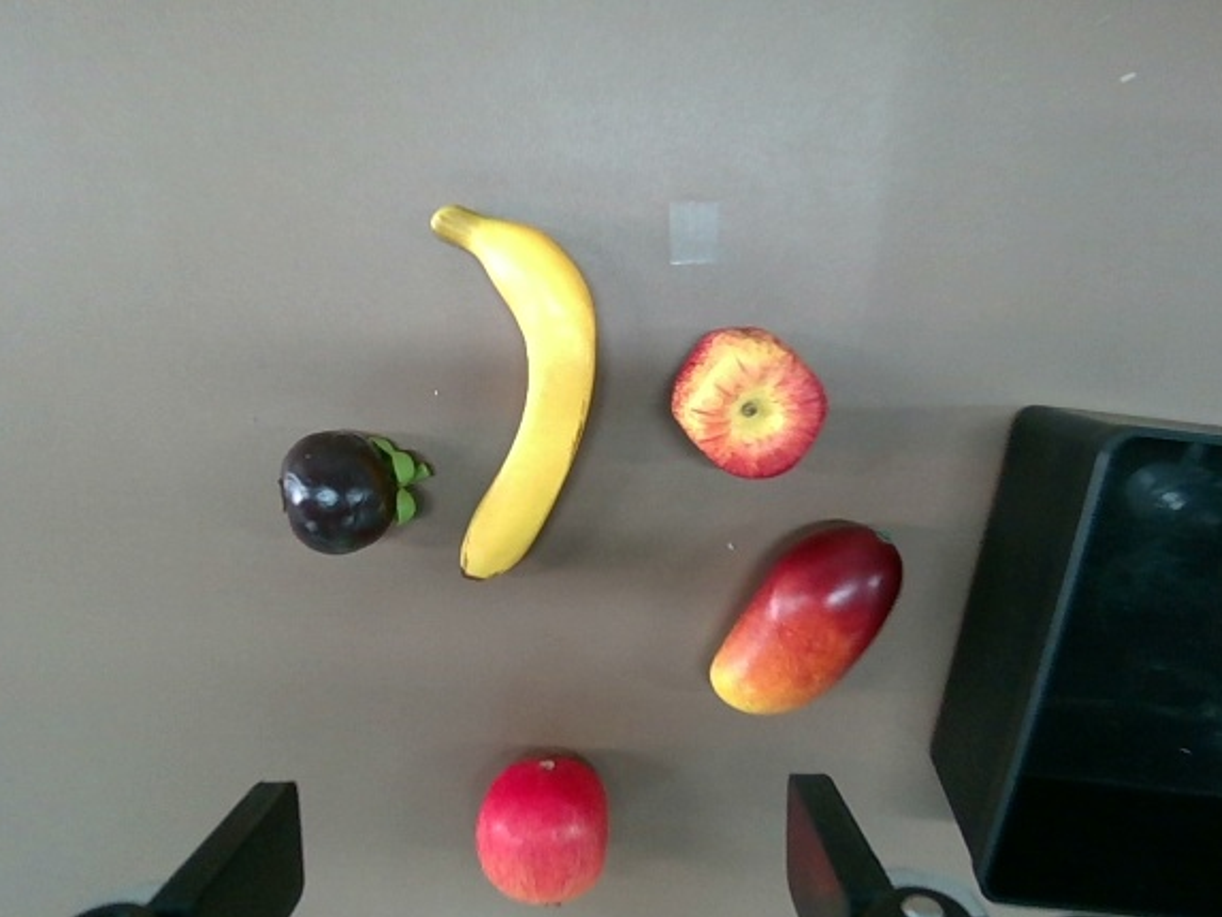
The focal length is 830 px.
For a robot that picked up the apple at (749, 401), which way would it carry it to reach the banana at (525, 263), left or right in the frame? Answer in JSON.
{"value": "left"}
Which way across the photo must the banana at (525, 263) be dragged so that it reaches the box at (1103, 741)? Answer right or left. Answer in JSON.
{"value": "right"}
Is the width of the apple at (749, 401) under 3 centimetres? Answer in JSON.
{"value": false}
